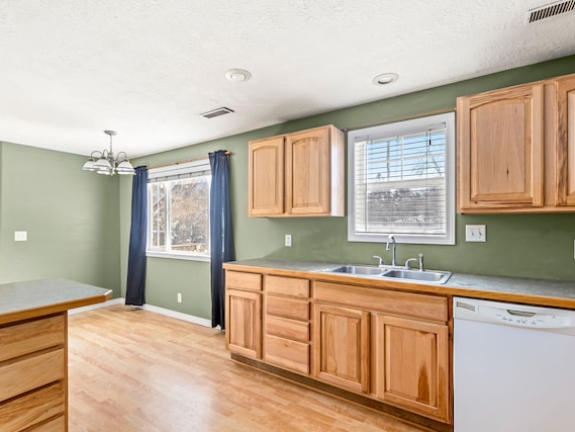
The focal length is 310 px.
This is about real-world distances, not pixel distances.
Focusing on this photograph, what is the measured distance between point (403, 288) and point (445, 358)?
465mm

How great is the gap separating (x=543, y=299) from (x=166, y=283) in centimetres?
435

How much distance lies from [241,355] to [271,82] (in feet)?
8.15

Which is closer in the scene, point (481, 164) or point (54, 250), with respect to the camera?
point (481, 164)

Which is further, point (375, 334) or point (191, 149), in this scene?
point (191, 149)

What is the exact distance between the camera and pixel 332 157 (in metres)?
2.79

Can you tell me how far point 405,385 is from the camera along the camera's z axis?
2076mm

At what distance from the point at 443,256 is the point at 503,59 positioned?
146 cm

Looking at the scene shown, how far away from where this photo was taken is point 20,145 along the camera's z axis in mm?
4158

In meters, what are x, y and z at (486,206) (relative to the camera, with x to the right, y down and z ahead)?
(1.31, -0.06, 2.10)

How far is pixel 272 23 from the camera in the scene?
5.70 feet

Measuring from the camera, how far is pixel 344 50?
2.02m

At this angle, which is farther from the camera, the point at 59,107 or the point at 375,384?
the point at 59,107

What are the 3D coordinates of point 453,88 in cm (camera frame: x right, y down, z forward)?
(132, -102, 253)

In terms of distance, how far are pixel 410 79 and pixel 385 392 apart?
2301mm

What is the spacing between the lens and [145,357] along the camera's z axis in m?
3.15

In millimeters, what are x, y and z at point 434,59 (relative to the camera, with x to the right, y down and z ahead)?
(999, -1069, 2161)

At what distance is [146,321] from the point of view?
4307 millimetres

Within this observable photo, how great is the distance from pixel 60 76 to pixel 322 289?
2.55 m

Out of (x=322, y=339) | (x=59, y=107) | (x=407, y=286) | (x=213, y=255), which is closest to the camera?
(x=407, y=286)

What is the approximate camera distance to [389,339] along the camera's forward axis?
214 centimetres

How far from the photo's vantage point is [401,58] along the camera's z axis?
7.03 feet

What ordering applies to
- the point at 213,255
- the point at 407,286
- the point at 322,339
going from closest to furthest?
the point at 407,286, the point at 322,339, the point at 213,255
